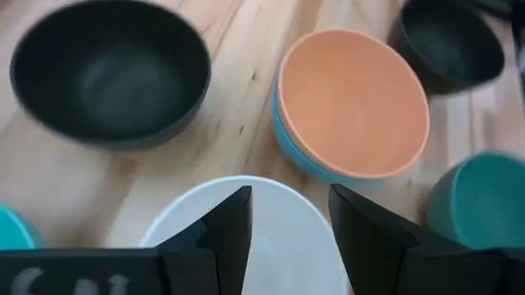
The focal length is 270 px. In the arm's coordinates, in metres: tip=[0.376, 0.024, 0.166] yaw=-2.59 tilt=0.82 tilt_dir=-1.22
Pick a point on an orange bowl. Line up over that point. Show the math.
Orange bowl: pixel (353, 102)
Spot straight below the gripper: (240, 243)
Error right in the picture: about 0.116 m
Error up in the picture: about 0.149 m
Picture right, in the arm's axes = (cos(yaw), sin(yaw)) = (cos(-2.59), sin(-2.59)) = (-0.852, -0.524)
Picture up, in the arm's axes = (-sin(yaw), cos(yaw)) = (0.524, -0.852)
Move = error right * picture right + error up * picture up = 0.116 * (-0.852, -0.524) + 0.149 * (0.524, -0.852) = (-0.021, -0.188) m
Goal = tip + move = (0.376, 0.024) + (-0.021, -0.188) = (0.355, -0.164) m
Distance to move = sqrt((-0.021)^2 + (-0.188)^2) = 0.189 m
Lined up already (within 0.02 m)? 0.189 >= 0.02, so no
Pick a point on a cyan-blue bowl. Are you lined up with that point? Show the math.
Cyan-blue bowl: pixel (283, 139)
Spot straight below the gripper: (240, 243)
Error right in the picture: about 0.027 m
Error up in the picture: about 0.080 m
Picture right, in the arm's axes = (cos(yaw), sin(yaw)) = (cos(-2.59), sin(-2.59)) = (-0.852, -0.524)
Picture up, in the arm's axes = (-sin(yaw), cos(yaw)) = (0.524, -0.852)
Move = error right * picture right + error up * picture up = 0.027 * (-0.852, -0.524) + 0.080 * (0.524, -0.852) = (0.019, -0.082) m
Goal = tip + move = (0.376, 0.024) + (0.019, -0.082) = (0.395, -0.058) m
Distance to move = sqrt(0.019^2 + (-0.082)^2) = 0.084 m
Lined up (within 0.02 m)? 0.084 >= 0.02, so no
